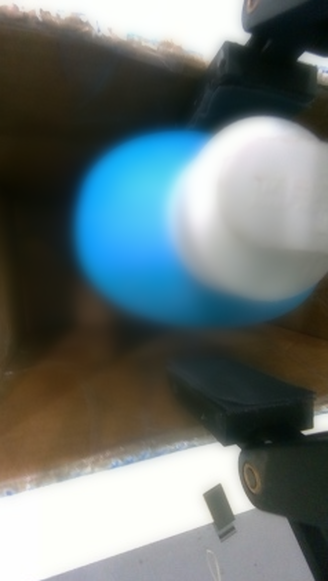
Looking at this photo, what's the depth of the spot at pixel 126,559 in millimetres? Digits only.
950
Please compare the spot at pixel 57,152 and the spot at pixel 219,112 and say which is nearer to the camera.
spot at pixel 219,112
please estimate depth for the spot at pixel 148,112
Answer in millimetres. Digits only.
83
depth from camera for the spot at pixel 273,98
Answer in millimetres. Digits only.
69
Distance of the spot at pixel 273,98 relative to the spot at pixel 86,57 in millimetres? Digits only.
45
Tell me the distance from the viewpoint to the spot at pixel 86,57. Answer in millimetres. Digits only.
70
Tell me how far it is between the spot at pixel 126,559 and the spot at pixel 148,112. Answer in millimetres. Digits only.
1262
